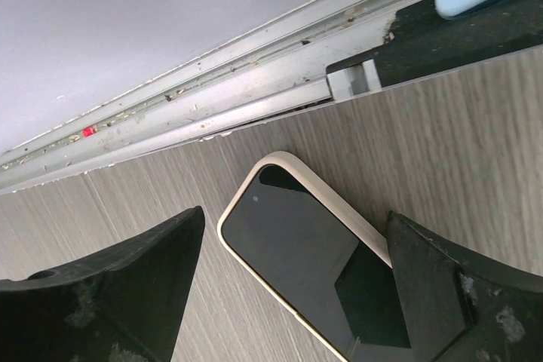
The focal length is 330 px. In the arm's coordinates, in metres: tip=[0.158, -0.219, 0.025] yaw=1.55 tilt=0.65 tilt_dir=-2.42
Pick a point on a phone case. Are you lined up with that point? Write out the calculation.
Phone case: pixel (280, 158)
Where the gripper would land if lowered straight down: (305, 207)
Offset right in the image ~ -0.014 m
Offset up in the image ~ 0.023 m
Image right, in the arm's axes = (cos(yaw), sin(yaw)) = (cos(1.55), sin(1.55)) = (0.021, 1.000)
Image up, in the arm's axes = (-sin(yaw), cos(yaw)) = (-1.000, 0.021)
Move = offset right * image right + offset up * image up = -0.014 * (0.021, 1.000) + 0.023 * (-1.000, 0.021) = (-0.023, -0.014) m
Target = tip + move = (0.158, -0.219) + (-0.023, -0.014) = (0.135, -0.233) m
Length of the move = sqrt((-0.023)**2 + (-0.014)**2) = 0.027 m
Lined up (within 0.02 m)? 0.027 >= 0.02, so no
